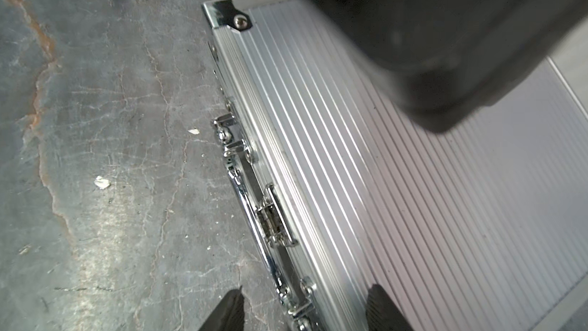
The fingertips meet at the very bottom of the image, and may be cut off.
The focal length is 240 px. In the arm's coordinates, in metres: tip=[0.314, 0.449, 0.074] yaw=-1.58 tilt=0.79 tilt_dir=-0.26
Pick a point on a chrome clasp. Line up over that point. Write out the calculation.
Chrome clasp: pixel (273, 220)
Where the gripper would land: (285, 292)
Gap right in the image ≈ -0.011 m
Gap up in the image ≈ 0.034 m
Image right, in the arm's axes = (cos(yaw), sin(yaw)) = (cos(-1.58), sin(-1.58)) = (-0.009, -1.000)
Image up, in the arm's axes = (-sin(yaw), cos(yaw)) = (1.000, -0.009)
Move = gap right × image right + gap up × image up = -0.011 × (-0.009, -1.000) + 0.034 × (1.000, -0.009) = (0.034, 0.011) m
New position = tip + move = (0.314, 0.449) + (0.034, 0.011) = (0.348, 0.460) m
Distance to move = √(0.034² + 0.011²) = 0.036 m
Lined up already (within 0.02 m)? 0.036 ≥ 0.02, so no
